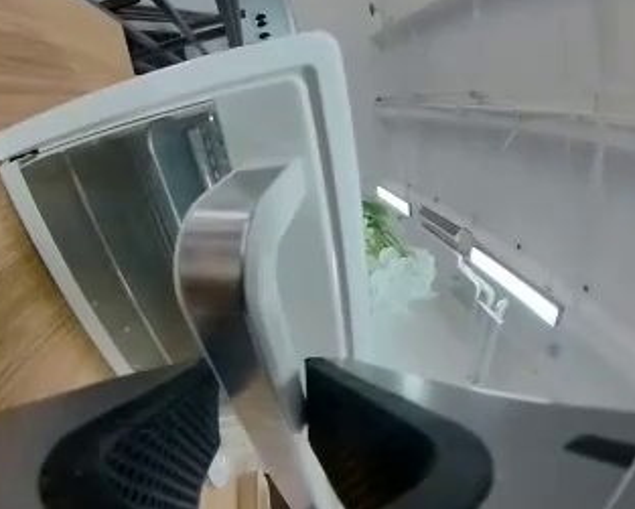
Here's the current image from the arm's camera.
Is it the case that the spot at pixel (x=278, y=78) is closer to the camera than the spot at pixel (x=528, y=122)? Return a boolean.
true

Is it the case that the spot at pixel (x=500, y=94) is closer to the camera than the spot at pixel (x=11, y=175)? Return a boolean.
false

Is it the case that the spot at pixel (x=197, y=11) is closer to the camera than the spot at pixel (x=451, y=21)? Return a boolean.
false

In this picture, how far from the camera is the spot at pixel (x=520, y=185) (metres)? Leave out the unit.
3.11

